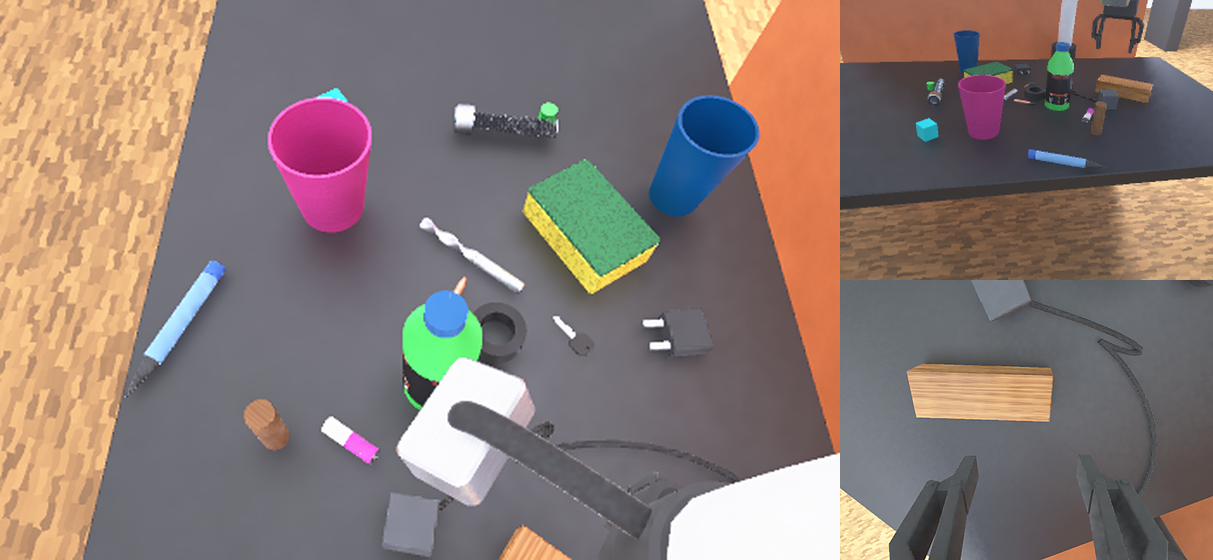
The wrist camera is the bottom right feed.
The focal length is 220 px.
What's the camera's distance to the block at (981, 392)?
212 mm

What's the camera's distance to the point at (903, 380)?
246 mm

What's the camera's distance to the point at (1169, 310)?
209 mm

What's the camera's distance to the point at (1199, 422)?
259 mm

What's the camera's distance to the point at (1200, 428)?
262 mm

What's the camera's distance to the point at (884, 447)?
286 mm

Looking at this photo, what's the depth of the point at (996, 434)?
273 mm

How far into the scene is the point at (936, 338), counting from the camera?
225 mm

